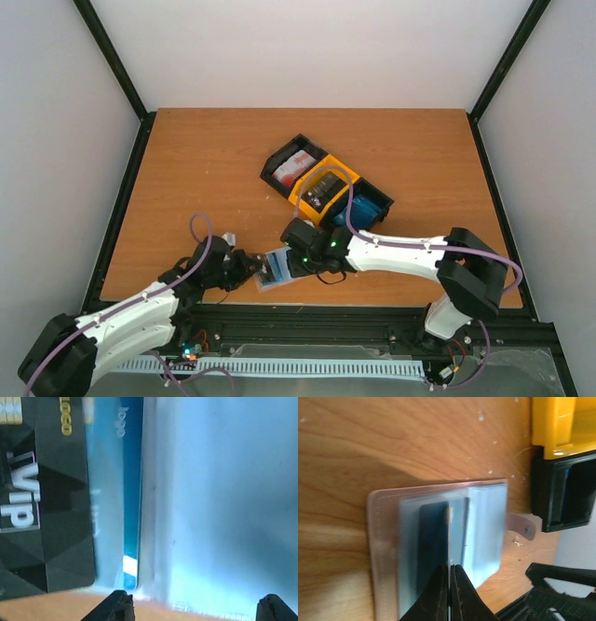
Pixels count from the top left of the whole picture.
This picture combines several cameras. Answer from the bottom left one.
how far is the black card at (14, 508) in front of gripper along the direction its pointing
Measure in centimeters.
4.6 centimeters

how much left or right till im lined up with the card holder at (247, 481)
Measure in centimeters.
Right by 1.9 centimeters

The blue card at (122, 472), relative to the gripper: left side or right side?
Left

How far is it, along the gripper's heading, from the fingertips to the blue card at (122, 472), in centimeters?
6.2 centimeters

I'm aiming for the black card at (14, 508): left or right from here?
Left

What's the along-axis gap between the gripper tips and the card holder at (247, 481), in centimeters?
5.0 centimeters

